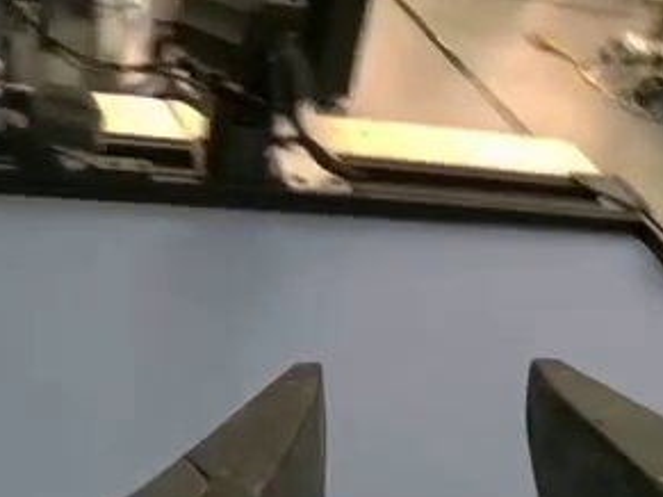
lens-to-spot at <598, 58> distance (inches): 164
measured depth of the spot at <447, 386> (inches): 17
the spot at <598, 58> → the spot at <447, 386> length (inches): 163
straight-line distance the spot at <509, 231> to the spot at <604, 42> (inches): 175
